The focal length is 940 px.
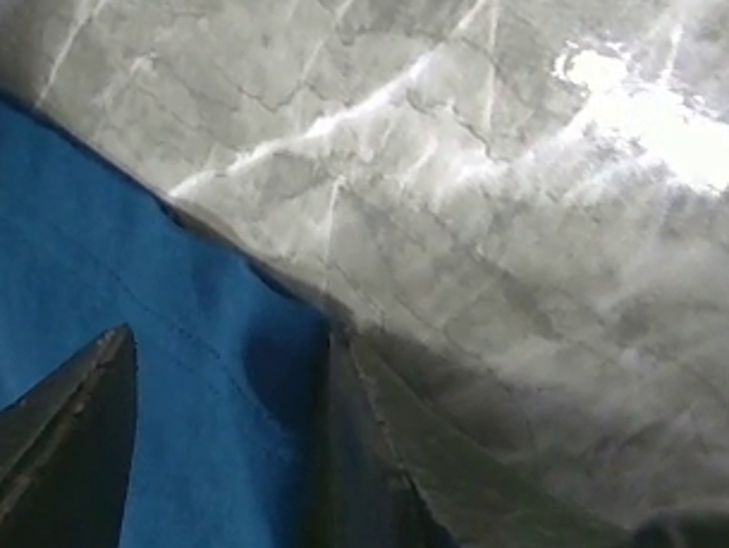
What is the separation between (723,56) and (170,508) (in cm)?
12.5

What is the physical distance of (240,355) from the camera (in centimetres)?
16.0

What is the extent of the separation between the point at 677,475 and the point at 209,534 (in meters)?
0.087

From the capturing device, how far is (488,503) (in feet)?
0.274

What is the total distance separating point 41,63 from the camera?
207 mm

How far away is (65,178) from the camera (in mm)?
200

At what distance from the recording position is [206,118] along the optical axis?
0.542 feet

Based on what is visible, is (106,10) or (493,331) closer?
(493,331)

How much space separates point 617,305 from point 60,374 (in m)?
0.070

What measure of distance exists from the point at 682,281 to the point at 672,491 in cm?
2.6

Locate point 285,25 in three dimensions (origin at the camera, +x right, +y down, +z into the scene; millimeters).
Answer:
(-12, -39, 145)

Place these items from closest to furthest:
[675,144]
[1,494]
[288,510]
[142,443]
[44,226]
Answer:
1. [1,494]
2. [675,144]
3. [288,510]
4. [142,443]
5. [44,226]

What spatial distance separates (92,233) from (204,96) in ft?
0.156

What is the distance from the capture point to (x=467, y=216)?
5.02 inches

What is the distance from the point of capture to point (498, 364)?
0.130 metres

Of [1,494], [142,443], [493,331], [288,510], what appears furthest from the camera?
[142,443]

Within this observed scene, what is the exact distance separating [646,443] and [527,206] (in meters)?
0.032

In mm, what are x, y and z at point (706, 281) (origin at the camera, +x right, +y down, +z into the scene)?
(37, 1, 106)

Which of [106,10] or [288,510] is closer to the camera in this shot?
[288,510]

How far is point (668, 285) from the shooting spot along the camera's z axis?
109 millimetres

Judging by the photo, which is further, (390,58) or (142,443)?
(142,443)

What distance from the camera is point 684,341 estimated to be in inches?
4.31

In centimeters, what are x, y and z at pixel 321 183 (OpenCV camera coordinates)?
(-0.7, -1.4, 14.7)
